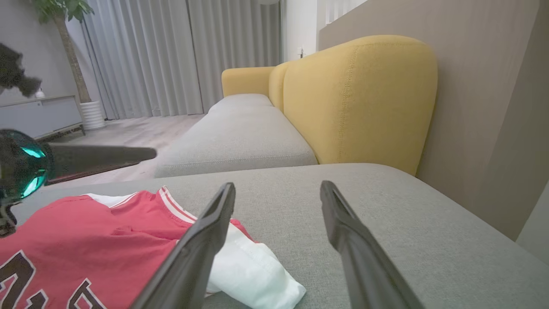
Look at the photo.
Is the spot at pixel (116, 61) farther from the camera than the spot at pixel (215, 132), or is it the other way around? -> spot at pixel (116, 61)
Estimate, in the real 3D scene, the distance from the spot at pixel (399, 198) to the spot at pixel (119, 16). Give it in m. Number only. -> 4.39
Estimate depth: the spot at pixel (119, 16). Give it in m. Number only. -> 3.04
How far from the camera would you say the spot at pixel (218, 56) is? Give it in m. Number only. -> 3.44
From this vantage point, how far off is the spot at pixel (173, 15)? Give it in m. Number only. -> 3.14
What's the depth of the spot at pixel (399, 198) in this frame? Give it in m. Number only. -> 0.37
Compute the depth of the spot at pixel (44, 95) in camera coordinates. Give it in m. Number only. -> 2.40
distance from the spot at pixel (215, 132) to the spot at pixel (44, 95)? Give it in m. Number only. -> 3.04
